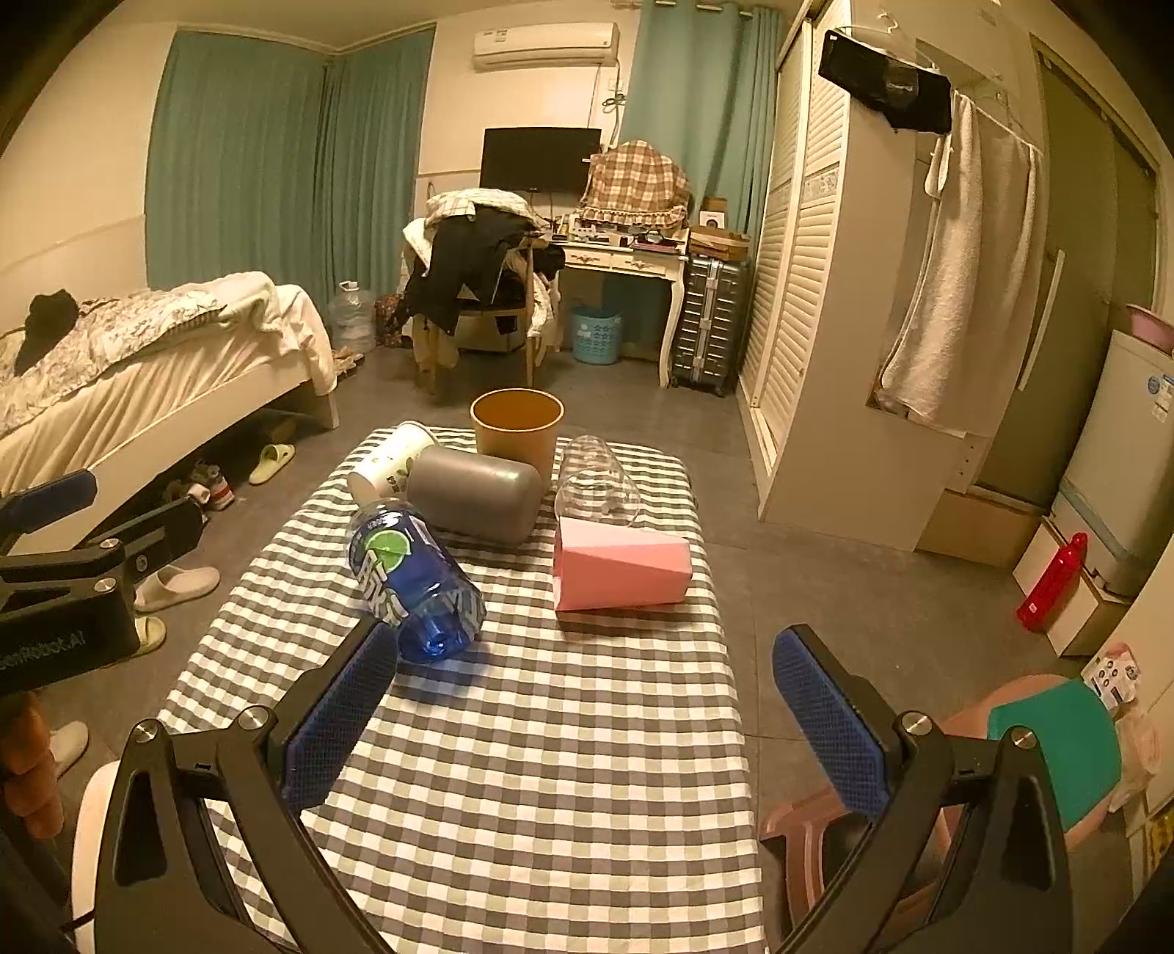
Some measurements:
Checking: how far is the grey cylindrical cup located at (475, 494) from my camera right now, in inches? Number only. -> 13.9
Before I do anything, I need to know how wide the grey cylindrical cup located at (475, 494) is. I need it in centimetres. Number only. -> 6.7
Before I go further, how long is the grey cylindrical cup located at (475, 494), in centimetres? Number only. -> 11.3
